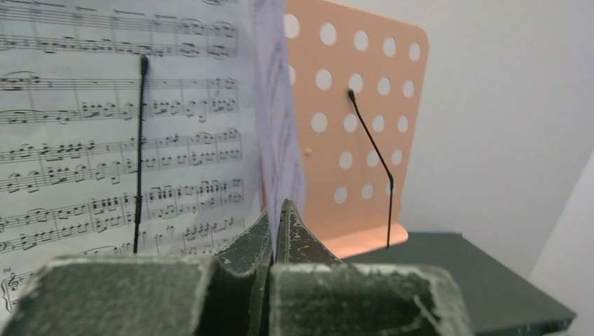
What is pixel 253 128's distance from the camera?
270mm

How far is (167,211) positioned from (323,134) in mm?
169

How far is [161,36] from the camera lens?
0.703 feet

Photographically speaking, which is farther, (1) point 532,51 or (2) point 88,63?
(1) point 532,51

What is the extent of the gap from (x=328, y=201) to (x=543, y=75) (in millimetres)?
677

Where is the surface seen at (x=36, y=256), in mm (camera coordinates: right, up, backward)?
(-171, -57, -198)

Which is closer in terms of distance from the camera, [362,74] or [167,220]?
[167,220]

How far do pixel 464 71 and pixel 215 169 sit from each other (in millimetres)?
621

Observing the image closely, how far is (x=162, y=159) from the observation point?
23.5 centimetres

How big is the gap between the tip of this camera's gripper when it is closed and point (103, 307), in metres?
0.119

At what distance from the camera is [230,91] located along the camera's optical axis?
25.2cm

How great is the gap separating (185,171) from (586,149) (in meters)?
1.013

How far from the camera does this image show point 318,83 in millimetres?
299

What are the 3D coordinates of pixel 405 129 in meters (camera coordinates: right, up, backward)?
(0.138, 0.052, -0.382)

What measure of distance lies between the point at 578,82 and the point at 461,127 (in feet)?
1.016

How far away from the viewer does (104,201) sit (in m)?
0.217

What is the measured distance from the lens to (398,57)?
34.3 cm

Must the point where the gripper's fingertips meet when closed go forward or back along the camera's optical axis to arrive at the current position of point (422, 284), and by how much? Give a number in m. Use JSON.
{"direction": "back", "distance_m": 0.117}

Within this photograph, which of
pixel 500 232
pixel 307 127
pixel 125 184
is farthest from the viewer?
pixel 500 232

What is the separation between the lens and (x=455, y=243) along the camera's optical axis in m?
0.735

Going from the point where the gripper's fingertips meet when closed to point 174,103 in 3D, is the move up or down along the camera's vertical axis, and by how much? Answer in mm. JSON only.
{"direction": "up", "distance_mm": 69}

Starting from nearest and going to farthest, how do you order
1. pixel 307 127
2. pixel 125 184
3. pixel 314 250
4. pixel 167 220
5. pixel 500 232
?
pixel 314 250 → pixel 125 184 → pixel 167 220 → pixel 307 127 → pixel 500 232

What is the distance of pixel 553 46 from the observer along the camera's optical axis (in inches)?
26.21

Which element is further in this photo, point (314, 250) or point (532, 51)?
point (532, 51)

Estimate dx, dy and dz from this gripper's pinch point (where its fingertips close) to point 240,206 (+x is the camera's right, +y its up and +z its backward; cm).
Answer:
(-4.5, -1.6, -12.9)

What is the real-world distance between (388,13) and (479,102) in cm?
29.8

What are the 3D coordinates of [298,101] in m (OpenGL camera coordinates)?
(0.002, 0.067, -0.293)
